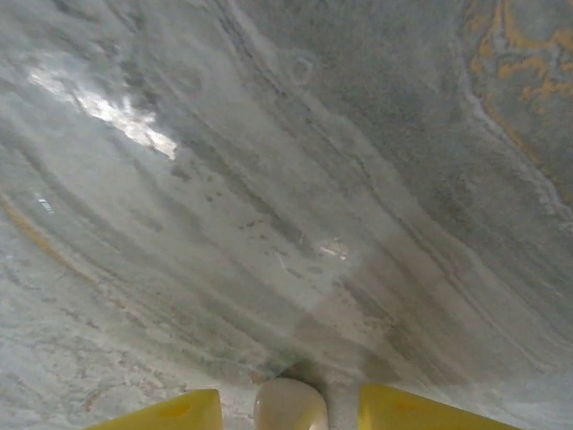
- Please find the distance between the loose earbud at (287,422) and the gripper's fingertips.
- ~4mm.
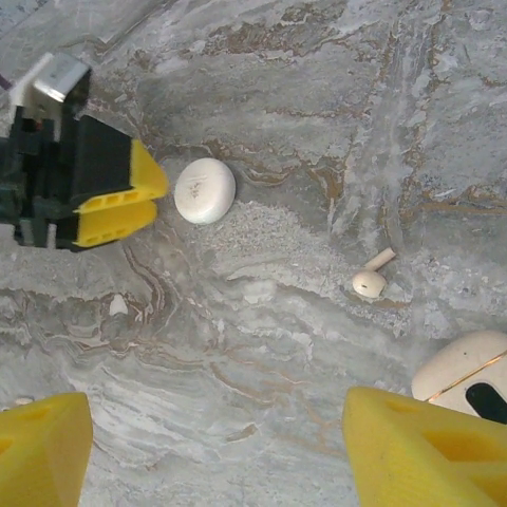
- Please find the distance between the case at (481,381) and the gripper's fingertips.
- ~150mm.
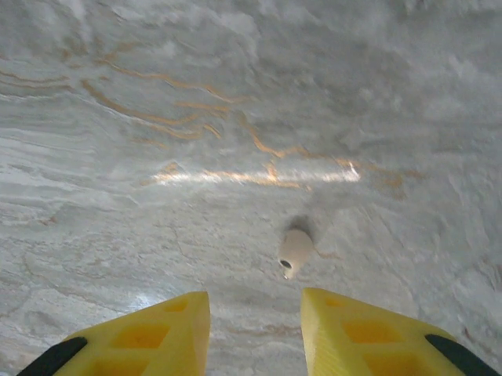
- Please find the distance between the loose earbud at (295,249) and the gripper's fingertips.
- ~56mm.
